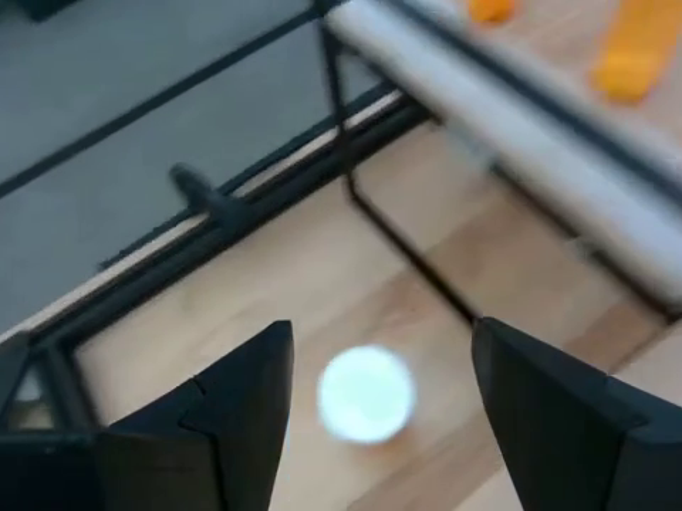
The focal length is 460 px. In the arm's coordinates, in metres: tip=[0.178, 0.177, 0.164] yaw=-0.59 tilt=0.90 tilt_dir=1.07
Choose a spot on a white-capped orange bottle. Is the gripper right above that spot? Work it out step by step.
White-capped orange bottle: at (367, 395)
Where the gripper would land: (391, 434)
Error right in the image ≈ -0.011 m
Error up in the image ≈ 0.018 m
Image right, in the arm's axes = (cos(yaw), sin(yaw)) = (cos(-0.59), sin(-0.59)) = (0.831, -0.556)
Image up, in the arm's axes = (-sin(yaw), cos(yaw)) = (0.556, 0.831)
Move = error right × image right + error up × image up = -0.011 × (0.831, -0.556) + 0.018 × (0.556, 0.831) = (0.001, 0.021) m
New position = tip + move = (0.178, 0.177) + (0.001, 0.021) = (0.179, 0.198) m
Distance to move = √(0.001² + 0.021²) = 0.021 m
Lined up (within 0.02 m)? 0.021 ≥ 0.02, so no
